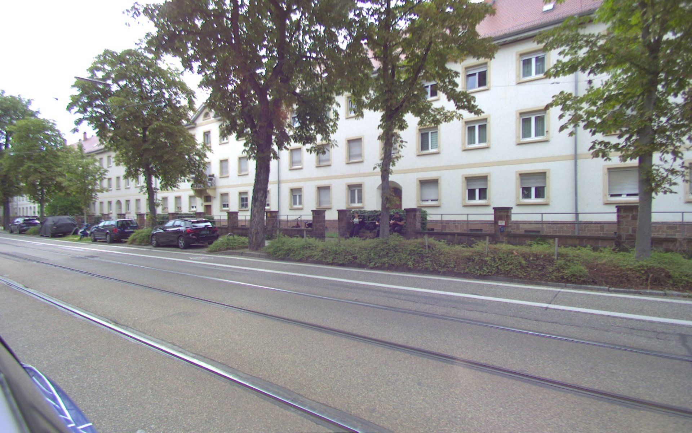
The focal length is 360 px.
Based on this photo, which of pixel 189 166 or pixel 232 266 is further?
pixel 189 166

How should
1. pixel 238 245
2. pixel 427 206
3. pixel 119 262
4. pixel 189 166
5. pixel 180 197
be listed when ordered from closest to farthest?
pixel 119 262
pixel 238 245
pixel 189 166
pixel 427 206
pixel 180 197

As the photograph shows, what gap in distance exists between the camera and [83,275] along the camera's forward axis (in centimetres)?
930

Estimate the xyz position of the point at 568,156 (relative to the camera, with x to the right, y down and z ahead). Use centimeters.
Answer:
(1072, -270, 1694)

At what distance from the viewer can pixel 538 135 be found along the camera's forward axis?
59.4ft

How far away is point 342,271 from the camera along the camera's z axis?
9.87m

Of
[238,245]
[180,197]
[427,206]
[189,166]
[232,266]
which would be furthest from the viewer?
[180,197]

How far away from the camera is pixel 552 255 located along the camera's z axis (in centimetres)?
850

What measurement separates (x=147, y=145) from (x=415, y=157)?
49.0ft

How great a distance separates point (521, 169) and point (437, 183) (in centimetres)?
454

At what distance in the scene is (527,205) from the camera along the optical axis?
59.0 ft

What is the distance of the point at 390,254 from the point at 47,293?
8.02 m

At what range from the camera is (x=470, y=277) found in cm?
880

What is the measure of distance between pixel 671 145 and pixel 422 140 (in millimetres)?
14358

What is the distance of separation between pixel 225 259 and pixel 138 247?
909 centimetres

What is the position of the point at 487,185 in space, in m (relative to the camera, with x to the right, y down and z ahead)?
(7.88, -1.57, 19.29)

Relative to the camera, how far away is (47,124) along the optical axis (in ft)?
109

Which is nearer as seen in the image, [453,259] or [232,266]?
[453,259]

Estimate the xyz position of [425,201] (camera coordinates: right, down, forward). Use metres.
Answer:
(5.10, -0.83, 21.55)

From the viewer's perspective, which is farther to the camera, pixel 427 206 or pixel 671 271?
pixel 427 206

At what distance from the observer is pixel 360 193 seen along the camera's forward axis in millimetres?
24246

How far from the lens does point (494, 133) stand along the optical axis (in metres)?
18.9

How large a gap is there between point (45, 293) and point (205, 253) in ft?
27.5
